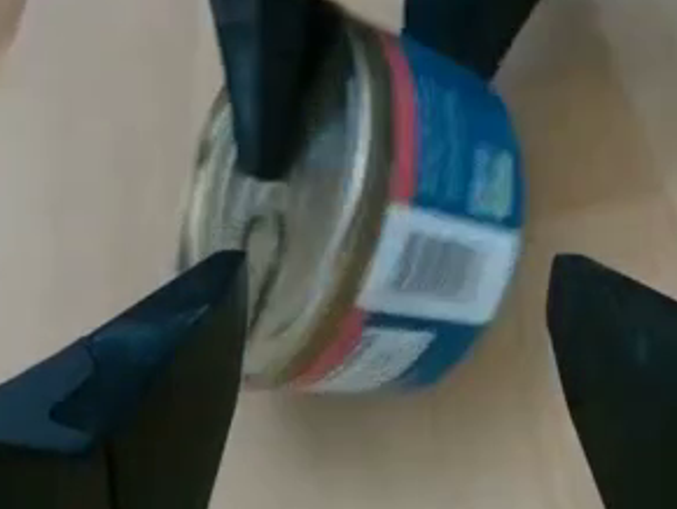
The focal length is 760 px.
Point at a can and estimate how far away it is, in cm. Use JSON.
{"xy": [379, 239], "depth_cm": 13.4}
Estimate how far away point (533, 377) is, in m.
0.179
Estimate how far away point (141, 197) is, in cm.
25.3
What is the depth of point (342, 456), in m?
0.182
